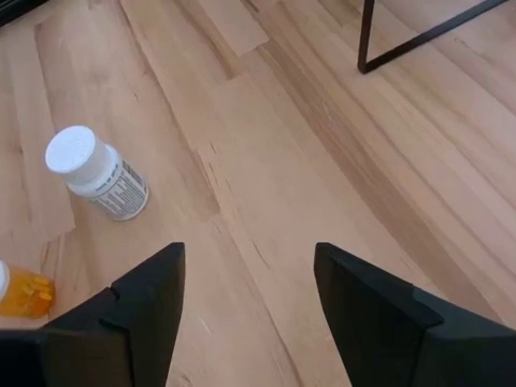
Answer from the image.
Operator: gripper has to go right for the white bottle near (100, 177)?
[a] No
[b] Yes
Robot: [a] No
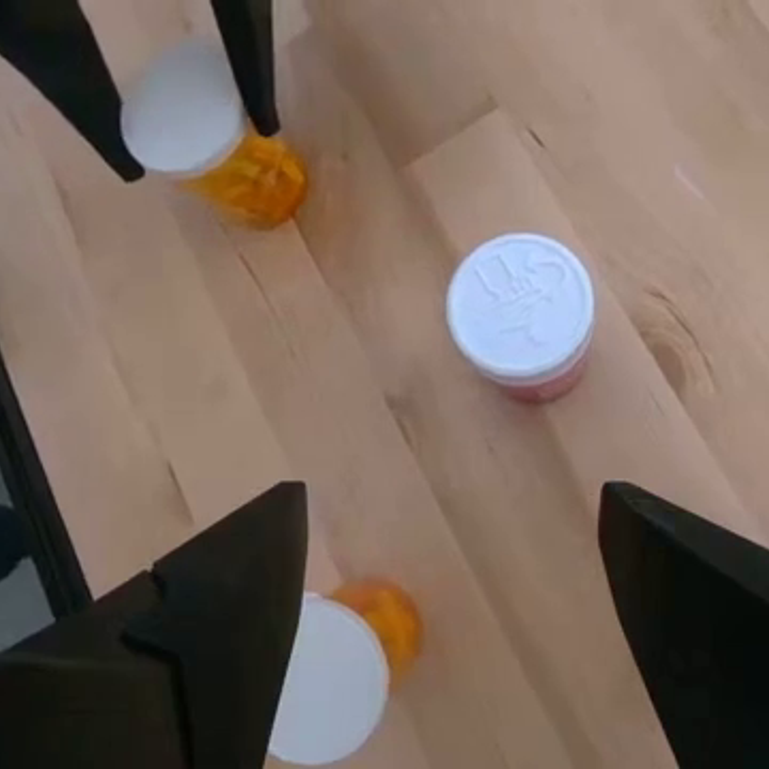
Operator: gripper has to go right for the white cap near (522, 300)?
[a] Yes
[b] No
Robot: [a] Yes
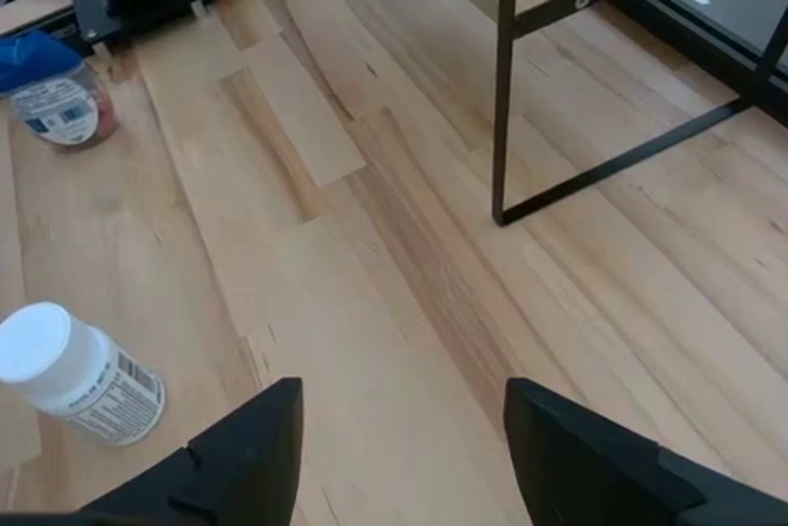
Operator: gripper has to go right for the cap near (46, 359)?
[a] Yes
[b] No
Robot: [b] No
